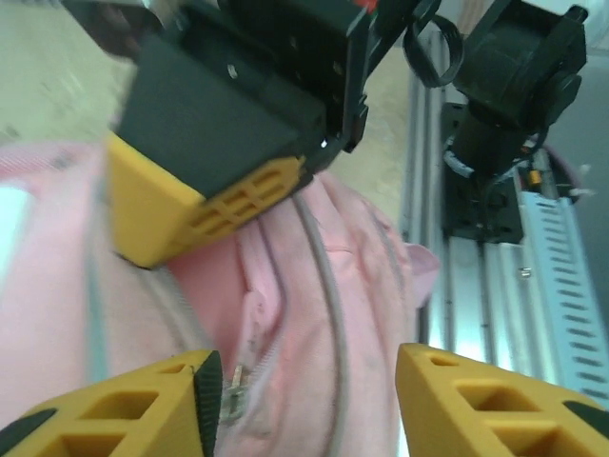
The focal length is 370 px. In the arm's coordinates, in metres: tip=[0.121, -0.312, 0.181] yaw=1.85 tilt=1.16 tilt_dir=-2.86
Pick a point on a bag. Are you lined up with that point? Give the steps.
Bag: at (305, 299)
Where the gripper would land if lowered straight down: (301, 426)
Offset right in the image ~ 0.001 m
Offset up in the image ~ 0.052 m
Image right, in the arm's axes = (cos(yaw), sin(yaw)) = (cos(1.85), sin(1.85)) = (-0.276, 0.961)
Image up, in the arm's axes = (-sin(yaw), cos(yaw)) = (-0.961, -0.276)
Move = offset right * image right + offset up * image up = 0.001 * (-0.276, 0.961) + 0.052 * (-0.961, -0.276) = (-0.050, -0.013) m
Target = tip + move = (0.121, -0.312) + (-0.050, -0.013) = (0.071, -0.325) m
Length of the move = sqrt((-0.050)**2 + (-0.013)**2) = 0.052 m
Lined up (within 0.02 m)? 0.052 >= 0.02, so no
